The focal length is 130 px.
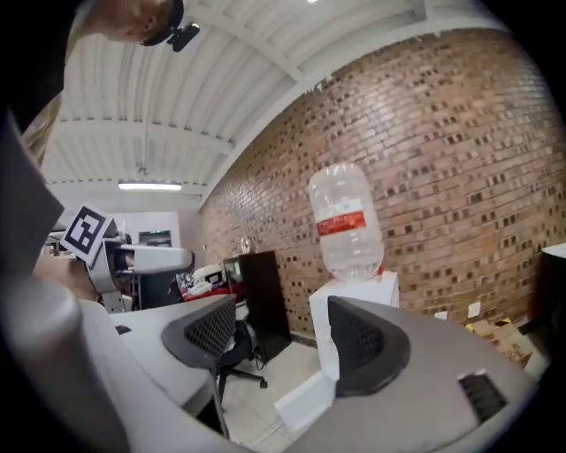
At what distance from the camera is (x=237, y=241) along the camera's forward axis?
6.132 feet

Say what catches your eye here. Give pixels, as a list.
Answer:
- white panel [305,403]

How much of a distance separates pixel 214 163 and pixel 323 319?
116.30 inches

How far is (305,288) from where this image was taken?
1.125m

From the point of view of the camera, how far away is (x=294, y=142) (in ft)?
3.666

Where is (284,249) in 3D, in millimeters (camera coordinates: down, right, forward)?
(201, -3, 1274)

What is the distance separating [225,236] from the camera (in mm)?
2117

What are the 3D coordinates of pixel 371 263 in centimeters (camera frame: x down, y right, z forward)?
(11.7, 29.1, 39.2)

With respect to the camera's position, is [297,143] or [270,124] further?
[270,124]

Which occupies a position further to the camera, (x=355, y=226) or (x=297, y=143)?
(x=297, y=143)

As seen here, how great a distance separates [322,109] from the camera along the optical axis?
2.959 feet

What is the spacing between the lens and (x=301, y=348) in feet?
3.534

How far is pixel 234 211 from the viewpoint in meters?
1.881

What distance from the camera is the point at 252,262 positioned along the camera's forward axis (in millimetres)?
1119

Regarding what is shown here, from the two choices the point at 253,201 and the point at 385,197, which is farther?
the point at 253,201

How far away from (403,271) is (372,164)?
0.707 m

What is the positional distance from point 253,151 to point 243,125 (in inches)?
25.53

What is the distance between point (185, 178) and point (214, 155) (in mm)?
994
